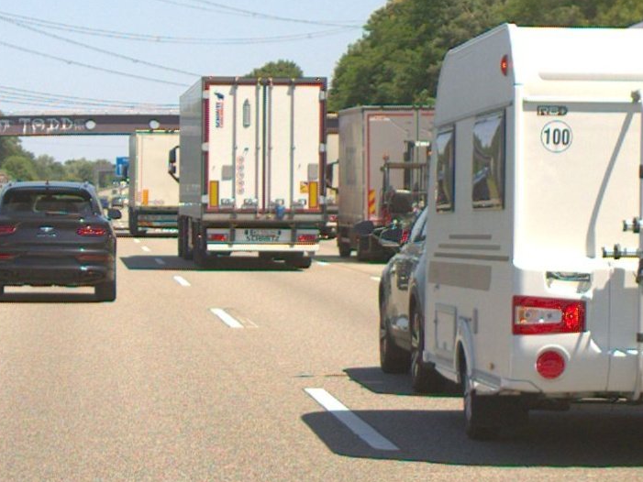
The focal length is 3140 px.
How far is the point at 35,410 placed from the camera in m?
21.8

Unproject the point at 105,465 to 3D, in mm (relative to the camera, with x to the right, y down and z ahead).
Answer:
(-1214, 1254, 17634)

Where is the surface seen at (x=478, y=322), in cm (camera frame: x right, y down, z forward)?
(100, 52, 2034)

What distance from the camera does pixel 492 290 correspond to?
2001 cm

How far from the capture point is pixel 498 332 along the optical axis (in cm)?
1897

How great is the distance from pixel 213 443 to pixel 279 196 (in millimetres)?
44984

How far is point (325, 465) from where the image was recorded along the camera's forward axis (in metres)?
17.8

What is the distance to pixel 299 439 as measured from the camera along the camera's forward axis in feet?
64.7

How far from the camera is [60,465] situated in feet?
57.9

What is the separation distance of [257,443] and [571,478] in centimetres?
270

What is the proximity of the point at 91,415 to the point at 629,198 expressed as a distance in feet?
20.1

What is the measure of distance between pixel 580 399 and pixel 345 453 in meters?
2.48

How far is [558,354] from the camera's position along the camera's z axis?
654 inches

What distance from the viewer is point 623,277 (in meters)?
16.4

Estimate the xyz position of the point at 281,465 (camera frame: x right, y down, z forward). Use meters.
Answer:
(-0.23, 1.26, 17.81)

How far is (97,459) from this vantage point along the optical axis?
17.9 m

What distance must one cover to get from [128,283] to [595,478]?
26869 mm

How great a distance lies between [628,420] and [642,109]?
3.06 meters
